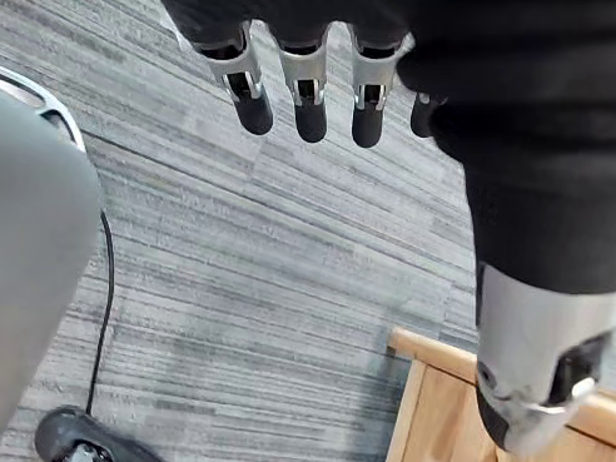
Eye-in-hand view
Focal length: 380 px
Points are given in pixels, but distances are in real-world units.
The distance from the point at (192, 192) to the point at (544, 297) is 581 millimetres.
The direct distance between the point at (322, 63) and the point at (566, 303) works out to 117 millimetres.
The point at (400, 152) sits 732 millimetres from the camera.
The camera's distance to the point at (170, 441) comes out to 590 millimetres.
